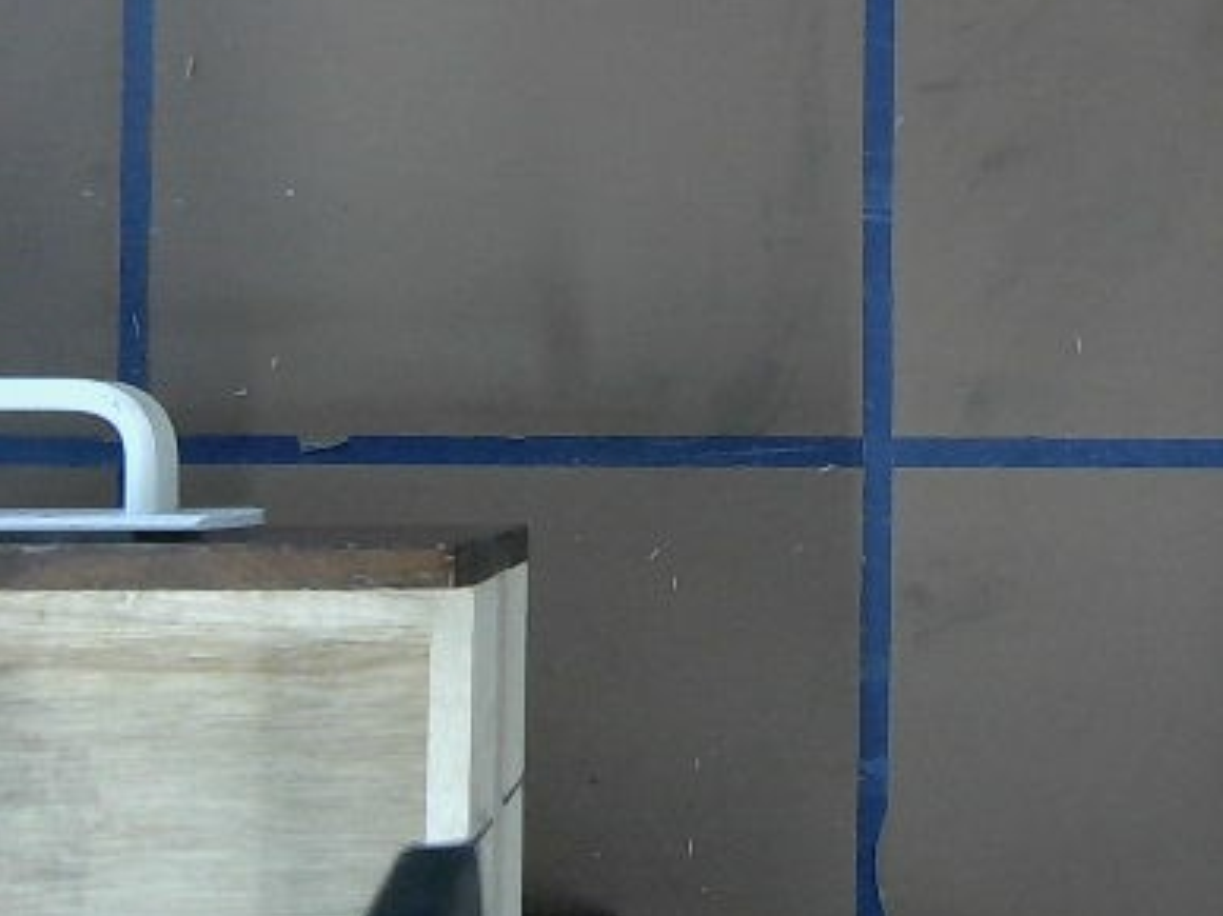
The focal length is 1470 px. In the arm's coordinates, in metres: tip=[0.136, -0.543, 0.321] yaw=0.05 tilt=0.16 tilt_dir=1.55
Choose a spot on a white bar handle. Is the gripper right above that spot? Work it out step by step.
White bar handle: at (140, 421)
Going straight down, the gripper lands at: (846, 561)
Error right in the image ≈ -0.159 m
Error up in the image ≈ 0.051 m
Image right, in the arm's axes = (cos(yaw), sin(yaw)) = (cos(0.05), sin(0.05)) = (0.999, 0.050)
Image up, in the arm's axes = (-sin(yaw), cos(yaw)) = (-0.050, 0.999)
Move = error right * image right + error up * image up = -0.159 * (0.999, 0.050) + 0.051 * (-0.050, 0.999) = (-0.161, 0.043) m
Target = tip + move = (0.136, -0.543) + (-0.161, 0.043) = (-0.025, -0.500) m
Distance to move = sqrt((-0.161)^2 + 0.043^2) = 0.167 m
Lined up (within 0.02 m)? 0.167 >= 0.02, so no
